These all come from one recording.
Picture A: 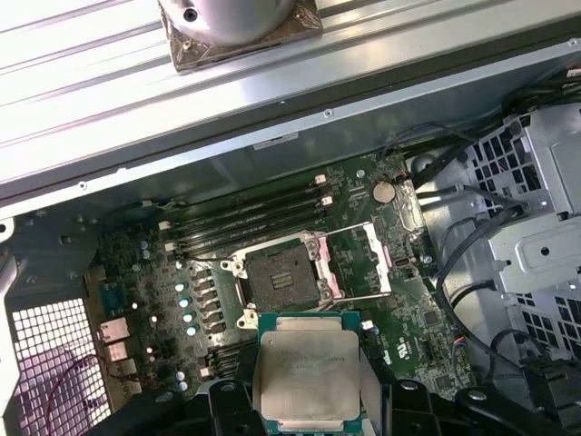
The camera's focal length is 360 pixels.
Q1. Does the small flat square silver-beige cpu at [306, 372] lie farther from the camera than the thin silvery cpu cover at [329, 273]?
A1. Nope.

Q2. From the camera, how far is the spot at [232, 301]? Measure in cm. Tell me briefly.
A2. Approximately 33.3 centimeters.

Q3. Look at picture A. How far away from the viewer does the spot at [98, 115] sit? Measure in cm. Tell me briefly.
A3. About 37.4 centimeters.

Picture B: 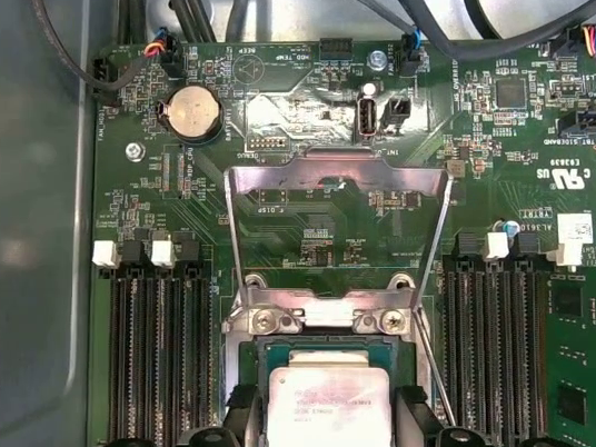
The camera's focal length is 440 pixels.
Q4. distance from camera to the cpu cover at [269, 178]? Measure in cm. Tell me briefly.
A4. About 16.4 centimeters.

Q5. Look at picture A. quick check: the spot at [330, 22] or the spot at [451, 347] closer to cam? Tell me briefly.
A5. The spot at [451, 347].

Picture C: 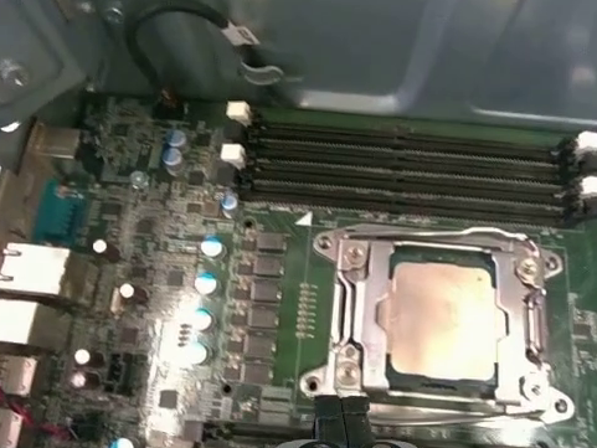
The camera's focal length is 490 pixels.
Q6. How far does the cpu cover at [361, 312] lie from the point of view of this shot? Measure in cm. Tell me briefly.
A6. Close to 18.9 centimeters.

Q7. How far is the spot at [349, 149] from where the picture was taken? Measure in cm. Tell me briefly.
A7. The camera is 21.4 centimeters from the spot at [349, 149].

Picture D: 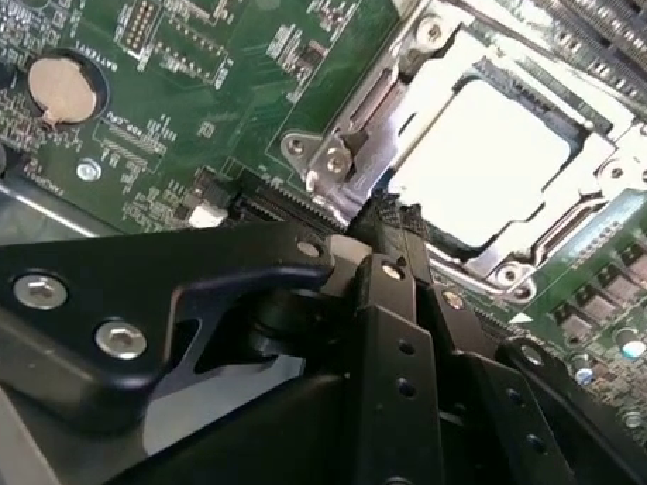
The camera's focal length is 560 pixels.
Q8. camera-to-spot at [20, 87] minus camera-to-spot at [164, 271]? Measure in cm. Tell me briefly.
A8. 8.8 centimeters farther.

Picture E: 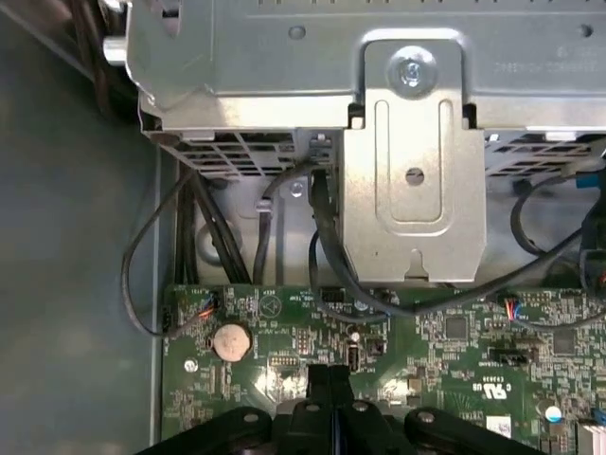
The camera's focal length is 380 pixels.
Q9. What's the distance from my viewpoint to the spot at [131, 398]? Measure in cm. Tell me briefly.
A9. 17.9 centimeters.

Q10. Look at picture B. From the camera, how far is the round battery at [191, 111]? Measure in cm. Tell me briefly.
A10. It's 16.7 centimeters away.

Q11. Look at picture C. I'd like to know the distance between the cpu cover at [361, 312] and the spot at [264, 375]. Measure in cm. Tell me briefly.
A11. I'd say 4.4 centimeters.

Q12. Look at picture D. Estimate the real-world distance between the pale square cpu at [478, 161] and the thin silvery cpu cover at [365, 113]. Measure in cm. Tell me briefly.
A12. Roughly 3.6 centimeters in a straight line.

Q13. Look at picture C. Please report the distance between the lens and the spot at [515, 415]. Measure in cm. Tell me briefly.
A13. About 17.9 centimeters.

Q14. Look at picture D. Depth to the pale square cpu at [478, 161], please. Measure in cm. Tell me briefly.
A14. The pale square cpu at [478, 161] sits about 16.3 centimeters away.

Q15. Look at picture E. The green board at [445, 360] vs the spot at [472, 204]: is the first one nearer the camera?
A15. Nope.

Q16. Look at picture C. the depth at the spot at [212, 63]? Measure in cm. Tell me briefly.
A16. The spot at [212, 63] sits about 20.3 centimeters away.

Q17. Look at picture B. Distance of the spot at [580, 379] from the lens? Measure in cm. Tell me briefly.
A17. Estimated at 13.9 centimeters.

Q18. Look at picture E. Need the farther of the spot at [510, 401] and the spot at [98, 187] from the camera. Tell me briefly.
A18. Looks like the spot at [510, 401].

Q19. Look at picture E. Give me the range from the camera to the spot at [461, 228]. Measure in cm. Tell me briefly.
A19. That's 12.7 centimeters.

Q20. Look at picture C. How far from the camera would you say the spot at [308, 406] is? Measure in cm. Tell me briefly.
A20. It's roughly 18.2 centimeters from the lens.

